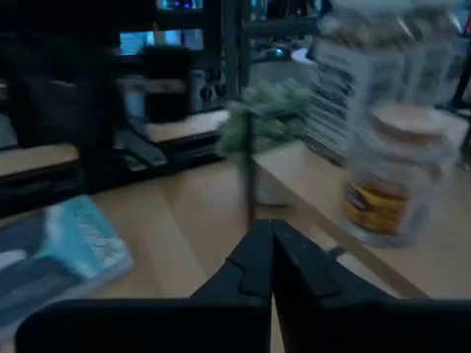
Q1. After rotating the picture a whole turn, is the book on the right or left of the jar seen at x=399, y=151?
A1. left

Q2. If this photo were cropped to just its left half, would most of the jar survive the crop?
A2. no

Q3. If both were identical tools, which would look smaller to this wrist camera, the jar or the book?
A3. the book

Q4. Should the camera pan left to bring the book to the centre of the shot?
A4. yes

